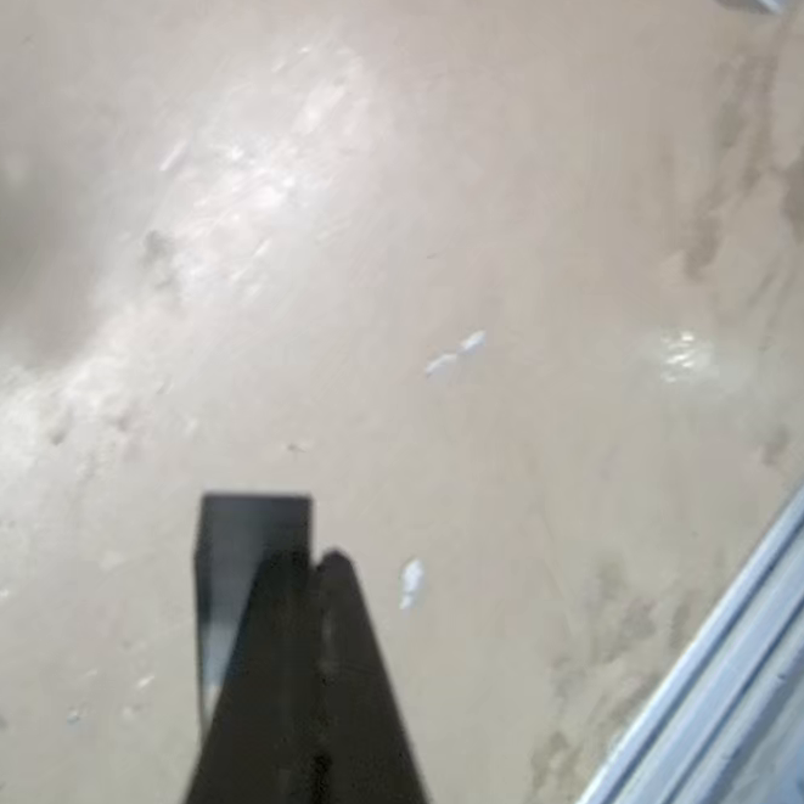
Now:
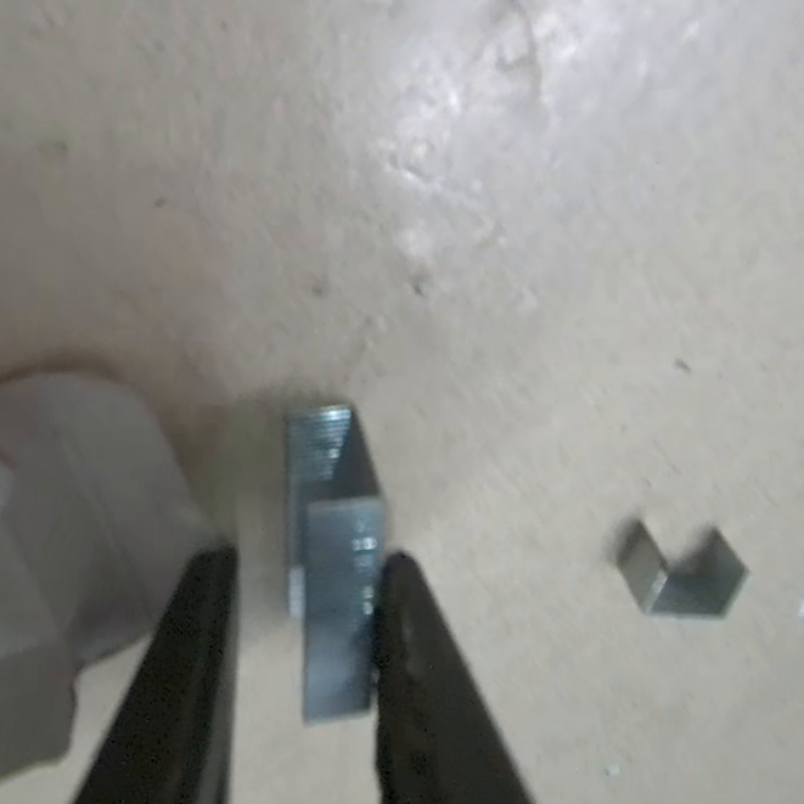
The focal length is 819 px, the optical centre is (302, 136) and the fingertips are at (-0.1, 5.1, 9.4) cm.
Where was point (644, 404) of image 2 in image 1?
[275, 477]
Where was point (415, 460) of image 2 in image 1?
[133, 547]
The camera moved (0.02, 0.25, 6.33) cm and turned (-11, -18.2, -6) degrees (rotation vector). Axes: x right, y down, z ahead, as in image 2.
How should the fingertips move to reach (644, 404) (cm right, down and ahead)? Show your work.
Same point in image 1: (275, 477)
Lens distortion: small
Corrected for the turn = (275, 477) rotated by (11, 18.2, 6) degrees = (508, 321)
Parallax in x = 508 - 644 = -136 px
Pixels from centre = 508 - 302 = 206 px
Depth = (focal length * move right - pixels from centre * move ahead) / parallax = (819 * 0.02 - 206 * 6.33) / (-136) = (16.38 - 1303.98) / (-136) = -1287.6 / (-136) = 9.5 cm
Right of the camera: about 4.0 cm
Down from the camera: about 2.9 cm
Offset = (right, down, depth) - fingertips = (4.0, 2.9, 9.5) - (-0.1, 5.1, 9.4) = (4.1, -2.2, 0.1) cm
Between the fingers? no
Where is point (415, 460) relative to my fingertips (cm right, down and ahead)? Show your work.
Same point in image 1: (133, 547)
Lens distortion: small, but non-square pixels can throw off triangulation
Estimated depth: about 9.4 cm
Right of the camera: about 1.3 cm
Down from the camera: about 3.5 cm
Offset = (right, down, depth) - fingertips = (1.3, 3.5, 9.4) - (-0.1, 5.1, 9.4) = (1.4, -1.6, 0.0) cm
Between the fingers? maybe
